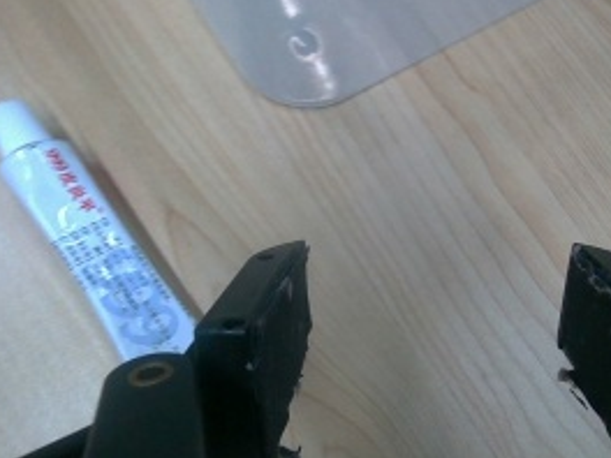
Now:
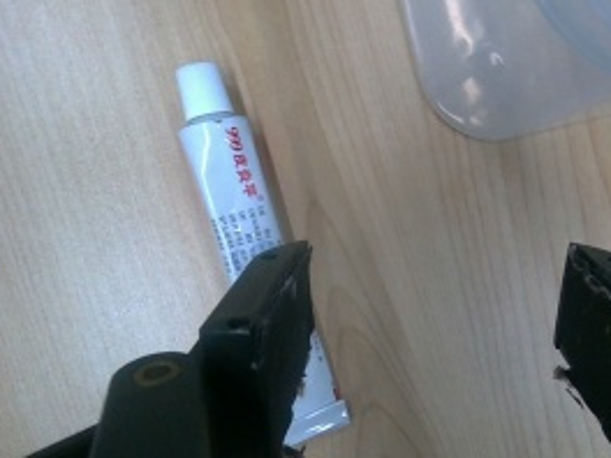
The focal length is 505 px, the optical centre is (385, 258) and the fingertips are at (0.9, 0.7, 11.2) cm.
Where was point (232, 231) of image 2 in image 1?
[78, 248]
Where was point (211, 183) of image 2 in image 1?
[42, 206]
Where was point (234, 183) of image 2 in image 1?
[67, 202]
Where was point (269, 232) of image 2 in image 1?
[119, 240]
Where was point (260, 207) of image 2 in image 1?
[102, 218]
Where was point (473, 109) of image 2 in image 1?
[303, 84]
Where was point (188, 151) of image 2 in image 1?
[11, 182]
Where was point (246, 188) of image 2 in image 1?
[82, 204]
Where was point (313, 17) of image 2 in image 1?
[120, 47]
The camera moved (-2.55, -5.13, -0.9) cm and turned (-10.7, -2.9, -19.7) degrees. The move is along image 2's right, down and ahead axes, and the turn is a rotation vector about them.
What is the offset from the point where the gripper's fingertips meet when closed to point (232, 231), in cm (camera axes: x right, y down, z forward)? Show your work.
In image 1: (78, 248)
Lens distortion: small
With the camera's turn undone = (78, 248) rotated by (10.7, 2.9, 19.7) degrees = (138, 55)
Parallax in y = 55 - 231 = -176 px
Pixels from centre = 55 - 258 = -203 px
Depth = (focal length * move down - pixels from centre * move ahead) / parallax = (505 * (-5.13) - (-203) * (-0.9)) / (-176) = (-2590.65 - 182.7) / (-176) = -2773.35 / (-176) = 15.8 cm
Right of the camera = (x - centre x) * depth / focal length = (232 - 385) * 15.8 / 505 = -4.8 cm
Down from the camera = (y - centre y) * depth / focal length = (231 - 258) * 15.8 / 505 = -0.8 cm
Offset = (right, down, depth) - fingertips = (-4.8, -0.8, 15.8) - (0.9, 0.7, 11.2) = (-5.7, -1.5, 4.6) cm
Is that point where the fingertips would close? no
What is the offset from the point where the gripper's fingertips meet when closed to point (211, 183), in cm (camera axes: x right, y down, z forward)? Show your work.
In image 1: (42, 206)
Lens distortion: small
With the camera's turn undone = (42, 206) rotated by (10.7, 2.9, 19.7) degrees = (113, -1)
Parallax in y = -1 - 183 = -184 px
Pixels from centre = -1 - 258 = -259 px
Depth = (focal length * move down - pixels from centre * move ahead) / parallax = (505 * (-5.13) - (-259) * (-0.9)) / (-184) = (-2590.65 - 233.1) / (-184) = -2823.75 / (-184) = 15.3 cm
Right of the camera = (x - centre x) * depth / focal length = (211 - 385) * 15.3 / 505 = -5.3 cm
Down from the camera = (y - centre y) * depth / focal length = (183 - 258) * 15.3 / 505 = -2.3 cm
Offset = (right, down, depth) - fingertips = (-5.3, -2.3, 15.3) - (0.9, 0.7, 11.2) = (-6.2, -3.0, 4.1) cm
Is that point where the fingertips would close? no
